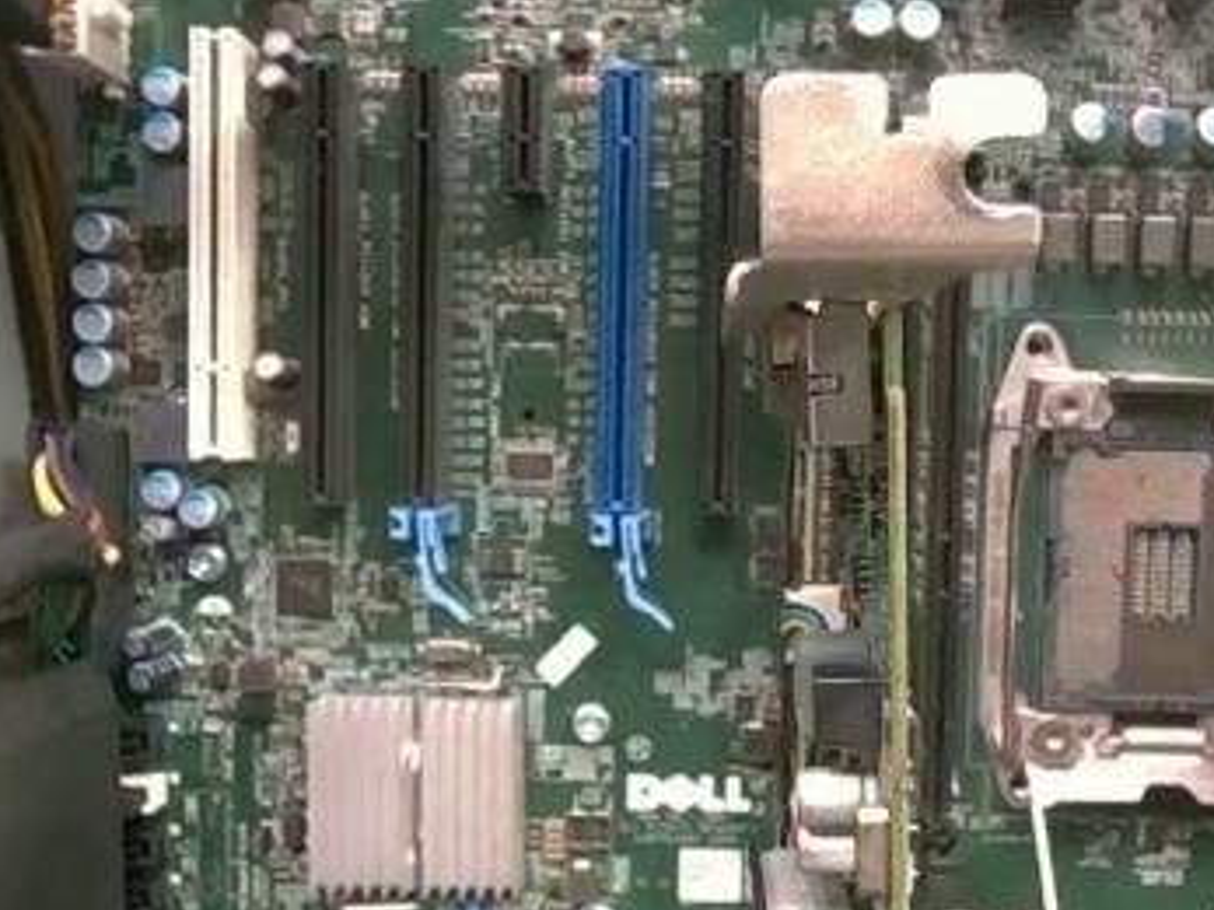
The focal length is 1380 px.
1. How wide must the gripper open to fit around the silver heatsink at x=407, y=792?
45mm
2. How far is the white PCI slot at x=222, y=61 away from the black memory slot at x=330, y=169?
29mm
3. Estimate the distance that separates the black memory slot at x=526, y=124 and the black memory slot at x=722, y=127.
40mm
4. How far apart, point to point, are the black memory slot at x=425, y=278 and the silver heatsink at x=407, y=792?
107mm
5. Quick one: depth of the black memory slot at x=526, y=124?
279mm
